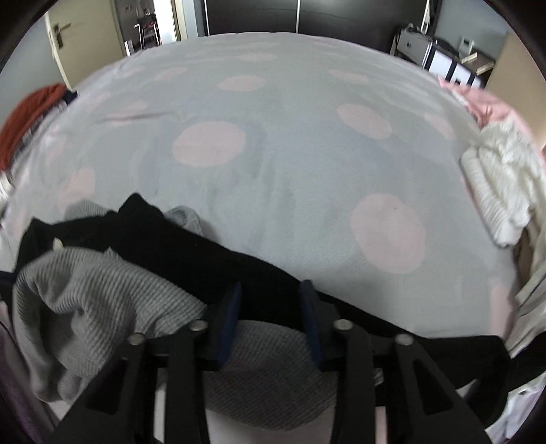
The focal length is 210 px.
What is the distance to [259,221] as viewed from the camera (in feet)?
0.45

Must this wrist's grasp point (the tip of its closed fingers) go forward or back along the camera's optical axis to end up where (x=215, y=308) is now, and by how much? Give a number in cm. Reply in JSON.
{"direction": "back", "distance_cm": 4.0}

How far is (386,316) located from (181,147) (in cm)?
21.3

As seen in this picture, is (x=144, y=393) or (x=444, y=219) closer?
(x=144, y=393)

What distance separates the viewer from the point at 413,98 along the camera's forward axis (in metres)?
0.25

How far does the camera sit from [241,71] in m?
0.26

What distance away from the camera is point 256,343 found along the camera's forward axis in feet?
0.30

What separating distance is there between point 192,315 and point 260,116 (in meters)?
0.19

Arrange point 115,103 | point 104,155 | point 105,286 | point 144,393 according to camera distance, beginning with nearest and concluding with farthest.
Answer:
point 144,393 < point 105,286 < point 104,155 < point 115,103

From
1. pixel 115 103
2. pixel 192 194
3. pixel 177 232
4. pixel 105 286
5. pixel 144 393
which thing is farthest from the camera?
pixel 115 103

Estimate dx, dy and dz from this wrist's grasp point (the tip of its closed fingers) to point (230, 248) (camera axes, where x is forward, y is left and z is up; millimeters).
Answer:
(0, 26, 28)

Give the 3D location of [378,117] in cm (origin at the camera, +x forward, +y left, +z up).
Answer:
(20.4, -13.0, 14.2)

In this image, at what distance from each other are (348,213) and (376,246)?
30mm

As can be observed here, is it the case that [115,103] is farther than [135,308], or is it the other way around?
[115,103]

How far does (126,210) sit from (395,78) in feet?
1.63

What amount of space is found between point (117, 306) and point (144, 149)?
158mm

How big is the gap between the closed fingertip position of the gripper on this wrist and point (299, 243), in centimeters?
3.5

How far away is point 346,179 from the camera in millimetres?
157

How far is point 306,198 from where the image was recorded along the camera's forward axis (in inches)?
5.79

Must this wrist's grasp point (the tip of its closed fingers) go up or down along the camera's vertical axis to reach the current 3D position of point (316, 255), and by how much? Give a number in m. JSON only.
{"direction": "up", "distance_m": 0.023}

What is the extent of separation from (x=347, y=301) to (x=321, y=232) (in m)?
0.05

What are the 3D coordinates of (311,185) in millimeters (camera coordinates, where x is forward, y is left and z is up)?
(153, -30, 37)

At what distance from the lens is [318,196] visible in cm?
14.8

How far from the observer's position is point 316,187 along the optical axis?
152 millimetres

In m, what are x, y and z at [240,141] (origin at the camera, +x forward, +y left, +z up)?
(0.174, 0.027, 0.082)

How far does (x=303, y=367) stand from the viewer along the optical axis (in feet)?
0.28
